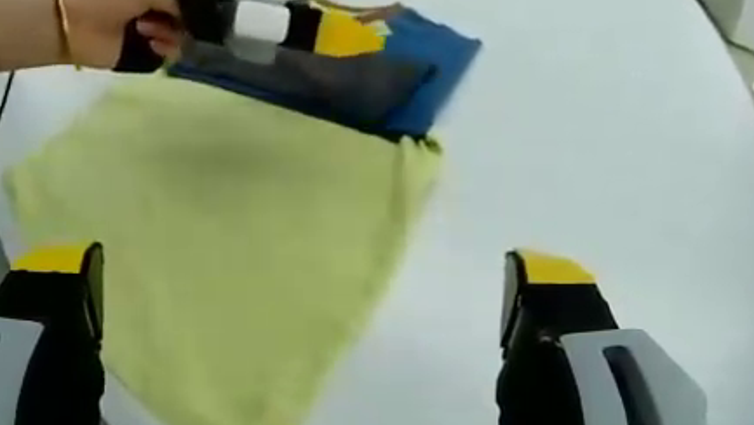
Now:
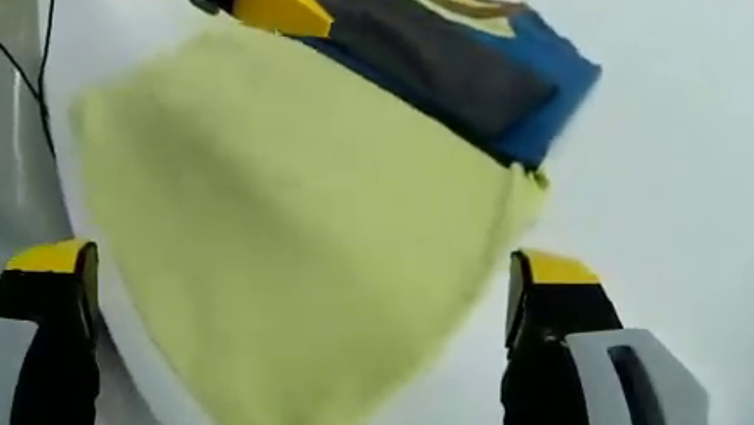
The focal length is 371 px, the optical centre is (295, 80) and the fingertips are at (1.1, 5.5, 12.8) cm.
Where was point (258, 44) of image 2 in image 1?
[157, 90]
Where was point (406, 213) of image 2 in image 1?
[307, 202]
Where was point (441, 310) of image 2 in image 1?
[359, 282]
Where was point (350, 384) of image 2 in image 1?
[292, 369]
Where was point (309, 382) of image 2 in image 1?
[252, 374]
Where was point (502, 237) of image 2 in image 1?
[403, 204]
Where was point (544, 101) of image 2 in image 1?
[424, 81]
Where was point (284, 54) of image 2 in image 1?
[180, 94]
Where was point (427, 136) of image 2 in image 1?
[318, 134]
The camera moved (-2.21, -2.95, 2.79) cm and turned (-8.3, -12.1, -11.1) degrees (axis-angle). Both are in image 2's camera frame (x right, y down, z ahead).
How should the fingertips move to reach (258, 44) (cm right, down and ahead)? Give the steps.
In image 1: (157, 90)
Lens distortion: small
Without the rotation = (157, 90) rotated by (8.3, 12.1, 11.1) degrees = (245, 19)
Parallax in y = 19 - 44 = -25 px
Pixels from centre = 19 - 80 = -61 px
Depth = (focal length * move down - pixels from centre * move ahead) / parallax = (371 * (-2.95) - (-61) * 2.79) / (-25) = (-1094.45 - (-170.19)) / (-25) = -924.26 / (-25) = 37.0 cm
Right of the camera = (x - centre x) * depth / focal length = (258 - 295) * 37.0 / 371 = -3.7 cm
Down from the camera = (y - centre y) * depth / focal length = (44 - 80) * 37.0 / 371 = -3.6 cm
From the fingertips = (right, down, depth) - fingertips = (-3.7, -3.6, 37.0) - (1.1, 5.5, 12.8) = (-4.8, -9.1, 24.2) cm
Would closing now pinch that exact spot? no
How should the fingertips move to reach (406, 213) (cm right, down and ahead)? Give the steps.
In image 1: (307, 202)
Lens distortion: too large to triangulate
Depth ≈ 20.6 cm
Right of the camera ≈ 6.7 cm
Down from the camera ≈ 8.0 cm
From the fingertips = (right, down, depth) - fingertips = (6.7, 8.0, 20.6) - (1.1, 5.5, 12.8) = (5.6, 2.5, 7.8) cm
Would closing now pinch that exact spot? no
